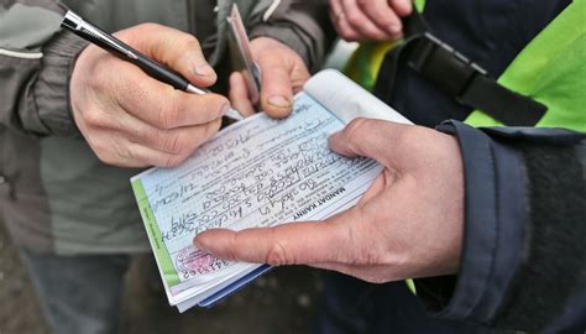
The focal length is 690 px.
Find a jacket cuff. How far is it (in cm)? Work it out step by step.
Position in the image: (484, 230)
Edges: (469, 319), (496, 141)
Size in the image = √((496 - 469)² + (319 - 141)²) = 180 px
True size ≈ 10.6 cm
Distance = focal length · true size / size in the image = 690 · 10.6 / 180 = 40.6 cm
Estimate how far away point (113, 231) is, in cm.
65.1
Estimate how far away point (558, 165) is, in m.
0.417
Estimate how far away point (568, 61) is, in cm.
45.6
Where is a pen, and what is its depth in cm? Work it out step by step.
Position in the image: (132, 56)
Edges: (64, 17), (242, 118)
Size in the image = √((242 - 64)² + (118 - 17)²) = 205 px
True size ≈ 12.8 cm
Distance = focal length · true size / size in the image = 690 · 12.8 / 205 = 43.1 cm
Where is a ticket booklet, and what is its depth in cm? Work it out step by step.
Position in the image: (255, 186)
Edges: (156, 260), (373, 97)
Size in the image = √((373 - 156)² + (260 - 97)²) = 271 px
True size ≈ 19.1 cm
Distance = focal length · true size / size in the image = 690 · 19.1 / 271 = 48.6 cm
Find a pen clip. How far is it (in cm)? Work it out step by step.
Position in the image: (93, 34)
Edges: (64, 17), (137, 57)
Size in the image = √((137 - 64)² + (57 - 17)²) = 83 px
True size ≈ 5.0 cm
Distance = focal length · true size / size in the image = 690 · 5.0 / 83 = 41.6 cm
